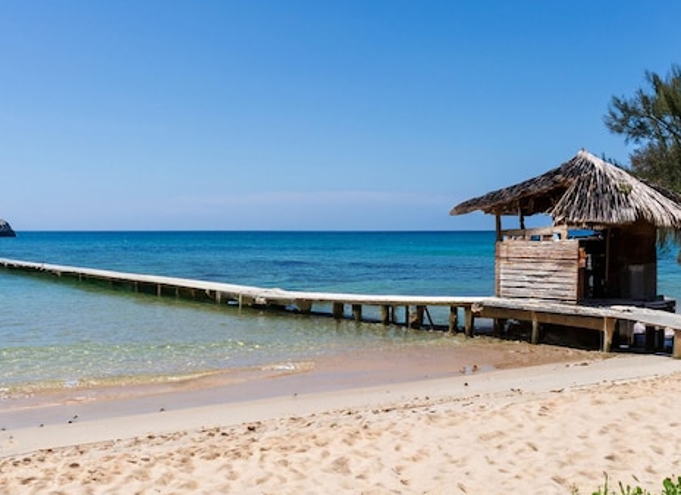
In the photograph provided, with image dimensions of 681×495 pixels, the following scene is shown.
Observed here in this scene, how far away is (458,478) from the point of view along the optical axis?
17.7ft

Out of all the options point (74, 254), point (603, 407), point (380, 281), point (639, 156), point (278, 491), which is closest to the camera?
point (278, 491)

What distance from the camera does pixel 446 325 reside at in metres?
17.7

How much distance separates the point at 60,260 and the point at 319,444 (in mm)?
52451

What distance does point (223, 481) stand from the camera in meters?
5.39

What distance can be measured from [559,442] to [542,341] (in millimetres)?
8809

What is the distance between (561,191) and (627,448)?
9.05 m

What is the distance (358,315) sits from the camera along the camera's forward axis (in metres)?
18.6

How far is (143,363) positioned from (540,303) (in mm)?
7894

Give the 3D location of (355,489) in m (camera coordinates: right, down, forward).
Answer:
(0.11, 1.84, 5.17)

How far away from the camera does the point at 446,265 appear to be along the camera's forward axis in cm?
4814

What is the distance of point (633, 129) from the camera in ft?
69.9

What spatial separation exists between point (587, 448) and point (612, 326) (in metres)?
7.58

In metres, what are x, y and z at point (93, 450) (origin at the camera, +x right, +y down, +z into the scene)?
(-2.43, 1.99, 6.59)

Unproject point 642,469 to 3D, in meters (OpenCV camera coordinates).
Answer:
(2.39, 1.76, 5.54)

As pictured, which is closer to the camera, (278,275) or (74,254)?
(278,275)

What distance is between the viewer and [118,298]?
80.4 ft

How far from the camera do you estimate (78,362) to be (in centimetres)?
1232

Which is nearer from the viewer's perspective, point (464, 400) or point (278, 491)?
point (278, 491)

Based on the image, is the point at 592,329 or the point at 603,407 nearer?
the point at 603,407

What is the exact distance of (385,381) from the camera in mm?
10952

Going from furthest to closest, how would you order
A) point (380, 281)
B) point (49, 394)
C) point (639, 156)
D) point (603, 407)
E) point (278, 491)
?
point (380, 281)
point (639, 156)
point (49, 394)
point (603, 407)
point (278, 491)

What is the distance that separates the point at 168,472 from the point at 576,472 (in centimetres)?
330
